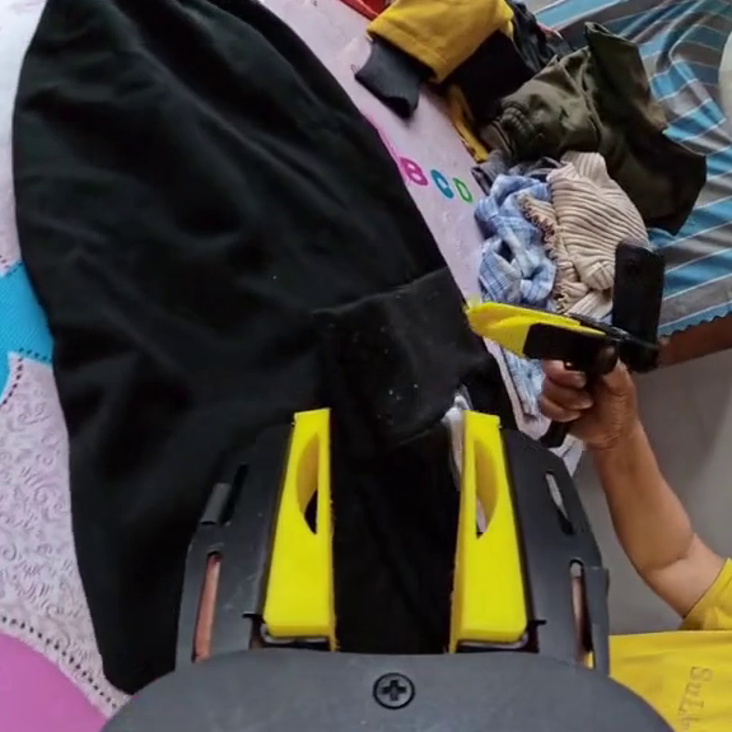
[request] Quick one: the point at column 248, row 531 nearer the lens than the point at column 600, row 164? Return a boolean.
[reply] true
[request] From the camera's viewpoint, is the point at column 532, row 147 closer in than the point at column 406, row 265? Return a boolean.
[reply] false
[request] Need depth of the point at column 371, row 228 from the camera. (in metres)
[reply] 0.229
